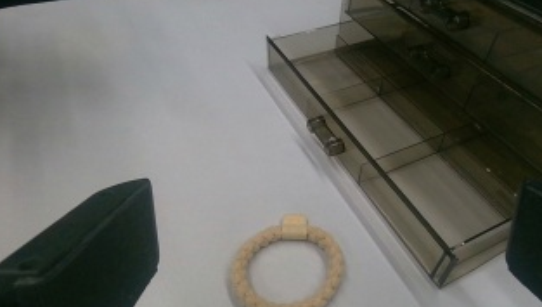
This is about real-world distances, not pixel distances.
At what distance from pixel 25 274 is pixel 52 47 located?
361mm

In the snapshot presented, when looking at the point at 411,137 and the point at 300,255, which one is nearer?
the point at 300,255

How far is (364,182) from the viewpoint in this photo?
22.9 cm

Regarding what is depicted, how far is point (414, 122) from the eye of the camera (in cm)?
27.7

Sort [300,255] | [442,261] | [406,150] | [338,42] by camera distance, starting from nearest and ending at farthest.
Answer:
1. [442,261]
2. [300,255]
3. [406,150]
4. [338,42]

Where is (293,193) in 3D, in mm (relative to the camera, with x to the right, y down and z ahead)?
(14, 25, 235)

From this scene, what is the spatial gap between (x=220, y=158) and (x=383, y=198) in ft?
0.36

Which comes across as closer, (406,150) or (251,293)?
(251,293)

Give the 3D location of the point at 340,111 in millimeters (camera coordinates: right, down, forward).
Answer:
(54, -32, 290)

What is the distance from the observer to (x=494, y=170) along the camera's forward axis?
0.784ft

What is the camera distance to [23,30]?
0.38m

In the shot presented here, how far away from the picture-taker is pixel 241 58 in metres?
0.35

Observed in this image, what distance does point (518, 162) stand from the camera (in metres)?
0.21

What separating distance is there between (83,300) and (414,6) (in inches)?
10.11

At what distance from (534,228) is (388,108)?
22.7cm

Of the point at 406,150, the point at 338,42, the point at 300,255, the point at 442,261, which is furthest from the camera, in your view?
the point at 338,42

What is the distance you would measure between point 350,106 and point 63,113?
218mm

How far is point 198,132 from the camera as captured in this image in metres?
0.28

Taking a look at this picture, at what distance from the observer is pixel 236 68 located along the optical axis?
13.28 inches

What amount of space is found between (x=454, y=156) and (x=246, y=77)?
178 mm

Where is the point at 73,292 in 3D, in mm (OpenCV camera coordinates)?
(-32, 23, 62)

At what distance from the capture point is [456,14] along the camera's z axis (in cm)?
21.7

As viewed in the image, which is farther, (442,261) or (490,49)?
(490,49)
